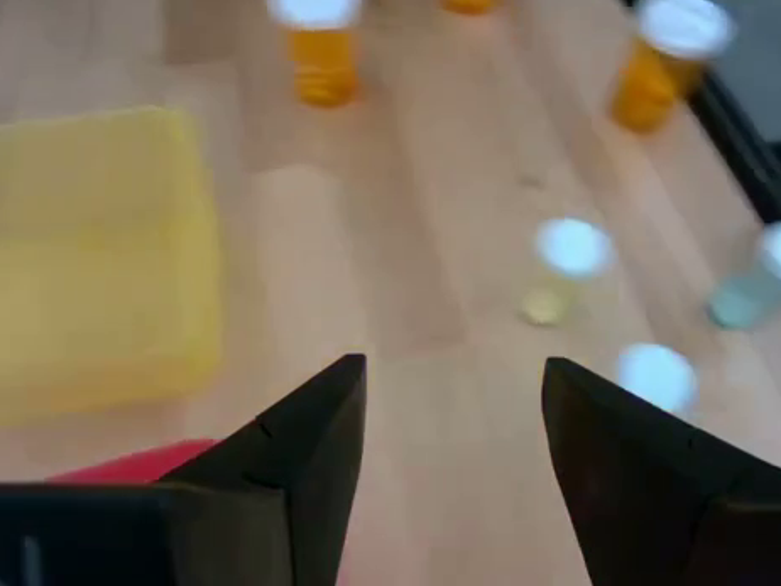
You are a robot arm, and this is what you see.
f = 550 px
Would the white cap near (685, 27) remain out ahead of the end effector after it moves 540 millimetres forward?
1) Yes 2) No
2) No
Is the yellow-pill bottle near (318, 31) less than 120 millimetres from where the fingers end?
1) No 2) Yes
1) No
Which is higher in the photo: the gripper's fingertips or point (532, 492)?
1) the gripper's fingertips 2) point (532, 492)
1) the gripper's fingertips
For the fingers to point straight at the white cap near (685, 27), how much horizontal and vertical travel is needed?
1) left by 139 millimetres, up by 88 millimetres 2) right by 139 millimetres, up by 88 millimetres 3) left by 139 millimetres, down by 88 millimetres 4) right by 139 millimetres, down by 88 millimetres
2) right by 139 millimetres, up by 88 millimetres
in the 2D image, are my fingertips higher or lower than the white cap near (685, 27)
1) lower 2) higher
1) lower
